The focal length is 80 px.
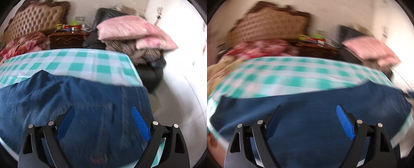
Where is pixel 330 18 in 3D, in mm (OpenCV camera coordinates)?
(360, -1185, 1017)

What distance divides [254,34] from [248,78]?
150.5 cm

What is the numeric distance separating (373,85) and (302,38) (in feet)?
3.95

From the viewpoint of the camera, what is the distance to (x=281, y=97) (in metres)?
0.21

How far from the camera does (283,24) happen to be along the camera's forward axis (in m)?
1.02

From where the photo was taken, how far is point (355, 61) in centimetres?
67.5

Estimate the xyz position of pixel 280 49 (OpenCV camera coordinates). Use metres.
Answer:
(-0.359, -0.447, 0.878)

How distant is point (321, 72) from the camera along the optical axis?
36.9cm

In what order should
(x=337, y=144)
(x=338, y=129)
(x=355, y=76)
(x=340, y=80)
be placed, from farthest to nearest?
(x=355, y=76) → (x=340, y=80) → (x=338, y=129) → (x=337, y=144)

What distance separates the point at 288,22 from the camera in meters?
1.01

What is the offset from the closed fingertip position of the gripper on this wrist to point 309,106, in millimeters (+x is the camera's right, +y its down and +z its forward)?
(0, 20, 72)

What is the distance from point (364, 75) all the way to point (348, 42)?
73.8cm

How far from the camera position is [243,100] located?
0.19m

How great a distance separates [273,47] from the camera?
0.79m

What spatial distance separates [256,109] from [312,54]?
99.8cm

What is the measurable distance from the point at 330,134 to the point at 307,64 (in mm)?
365

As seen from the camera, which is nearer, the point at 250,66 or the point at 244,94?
the point at 244,94

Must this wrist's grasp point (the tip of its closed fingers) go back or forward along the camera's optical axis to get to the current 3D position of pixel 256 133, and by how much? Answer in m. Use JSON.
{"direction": "back", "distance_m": 0.083}

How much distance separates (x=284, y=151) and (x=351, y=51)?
1.06 m

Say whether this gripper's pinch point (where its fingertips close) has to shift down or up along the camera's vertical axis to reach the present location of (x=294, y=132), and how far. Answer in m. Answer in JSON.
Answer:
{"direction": "down", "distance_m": 0.070}

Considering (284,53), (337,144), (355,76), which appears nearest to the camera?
(337,144)

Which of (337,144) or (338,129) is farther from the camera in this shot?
(338,129)

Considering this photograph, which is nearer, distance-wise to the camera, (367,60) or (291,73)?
(291,73)

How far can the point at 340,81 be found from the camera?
0.32 m

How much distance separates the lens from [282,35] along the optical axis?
1147 mm

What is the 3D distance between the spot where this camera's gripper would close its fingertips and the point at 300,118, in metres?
0.07

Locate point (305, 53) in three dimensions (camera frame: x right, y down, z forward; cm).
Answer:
(-6.1, -42.7, 103.0)
